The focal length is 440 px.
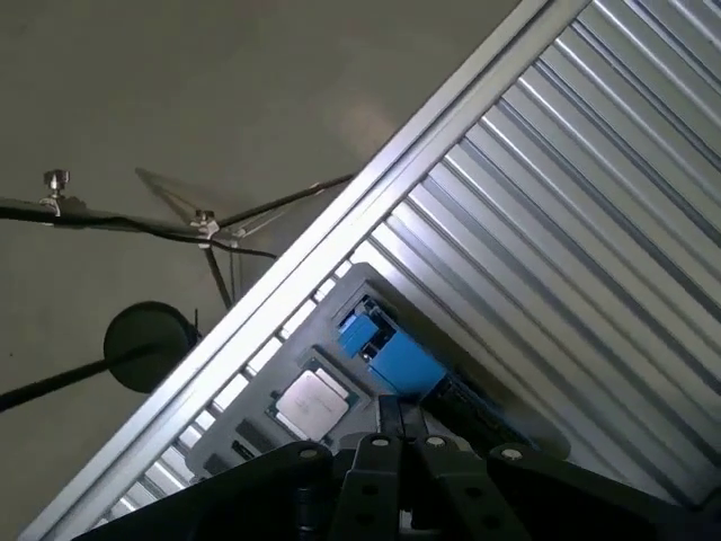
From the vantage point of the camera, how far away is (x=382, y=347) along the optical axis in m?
0.176

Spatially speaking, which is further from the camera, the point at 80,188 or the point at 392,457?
the point at 80,188

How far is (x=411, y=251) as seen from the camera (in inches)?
13.11

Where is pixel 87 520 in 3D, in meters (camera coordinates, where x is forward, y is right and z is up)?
(0.343, -0.216, -0.194)

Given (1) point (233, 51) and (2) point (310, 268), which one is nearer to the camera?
(2) point (310, 268)

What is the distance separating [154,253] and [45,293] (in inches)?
12.41

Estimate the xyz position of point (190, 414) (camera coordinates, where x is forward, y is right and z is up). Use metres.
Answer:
(0.339, -0.133, -0.109)

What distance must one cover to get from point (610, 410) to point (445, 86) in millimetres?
275

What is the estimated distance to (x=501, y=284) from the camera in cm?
33.2

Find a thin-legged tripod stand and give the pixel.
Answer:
[203,225]

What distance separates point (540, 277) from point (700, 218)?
0.419 feet

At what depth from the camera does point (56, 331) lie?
1161 mm

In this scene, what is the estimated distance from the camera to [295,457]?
0.098 meters

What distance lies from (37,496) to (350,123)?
1.306 meters

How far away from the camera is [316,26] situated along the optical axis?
1.123m

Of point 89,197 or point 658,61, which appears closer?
point 658,61

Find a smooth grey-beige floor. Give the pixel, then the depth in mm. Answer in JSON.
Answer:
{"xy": [225, 80], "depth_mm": 1122}

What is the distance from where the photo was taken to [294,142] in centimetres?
112.9

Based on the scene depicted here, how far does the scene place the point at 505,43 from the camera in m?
0.326
